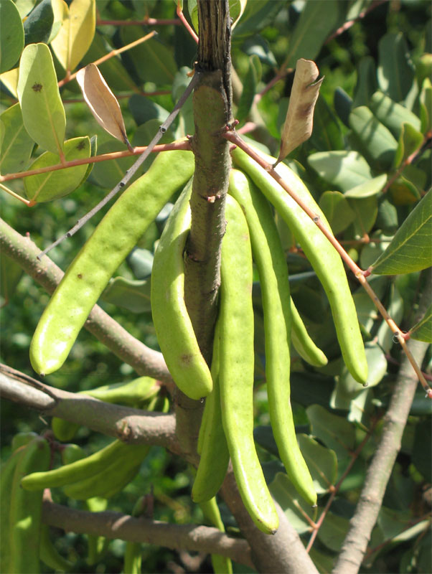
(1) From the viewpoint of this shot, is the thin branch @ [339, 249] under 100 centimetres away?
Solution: yes
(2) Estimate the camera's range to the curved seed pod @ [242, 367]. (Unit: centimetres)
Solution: ~48.7 centimetres
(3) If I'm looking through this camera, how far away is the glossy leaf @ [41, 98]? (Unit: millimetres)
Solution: ~477 millimetres
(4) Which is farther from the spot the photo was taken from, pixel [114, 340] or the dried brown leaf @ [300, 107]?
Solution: pixel [114, 340]
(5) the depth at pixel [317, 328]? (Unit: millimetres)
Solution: ~723 millimetres
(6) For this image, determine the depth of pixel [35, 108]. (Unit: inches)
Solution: ~18.8 inches
